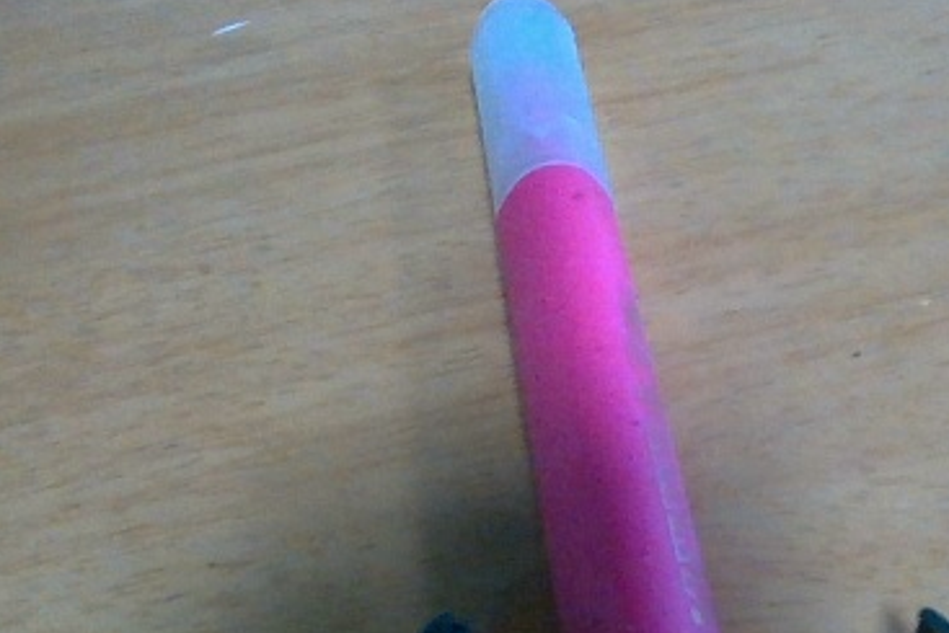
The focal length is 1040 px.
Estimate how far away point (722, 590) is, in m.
0.113
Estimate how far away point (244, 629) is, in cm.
11.4
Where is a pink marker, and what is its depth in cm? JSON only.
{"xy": [627, 605], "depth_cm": 9.9}
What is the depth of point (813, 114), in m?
0.150
